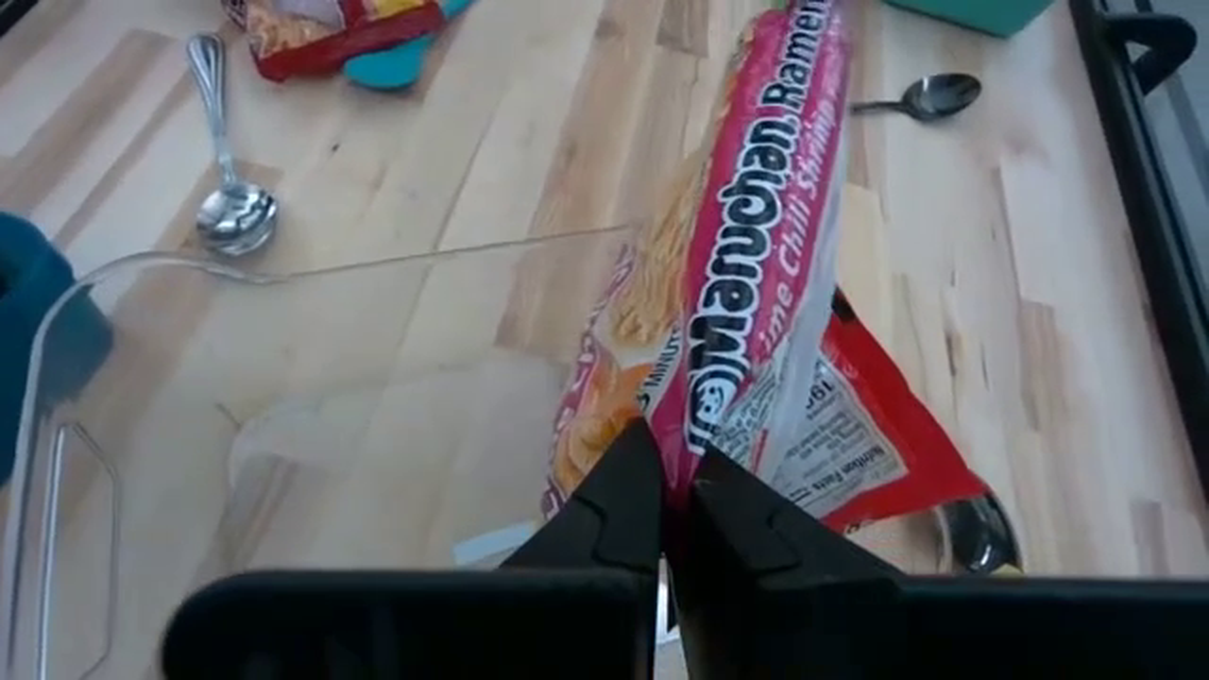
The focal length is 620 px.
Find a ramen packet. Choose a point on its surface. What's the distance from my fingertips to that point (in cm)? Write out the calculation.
Where the fingertips would meet: at (664, 447), depth: about 10.9 cm
Ramen packet: at (308, 34), depth: about 34.9 cm
Ahead = object depth - fingertip depth = 34.9 - 10.9 = 24.0 cm
Right of the fingertips: about -18.0 cm
Down from the fingertips: about -19.5 cm
Total distance = sqrt(ahead^2 + right^2 + down^2) = sqrt(24.0^2 + (-18.0)^2 + (-19.5)^2) = 35.8 cm
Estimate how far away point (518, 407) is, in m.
0.299
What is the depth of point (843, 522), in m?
0.192
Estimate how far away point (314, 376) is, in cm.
29.0
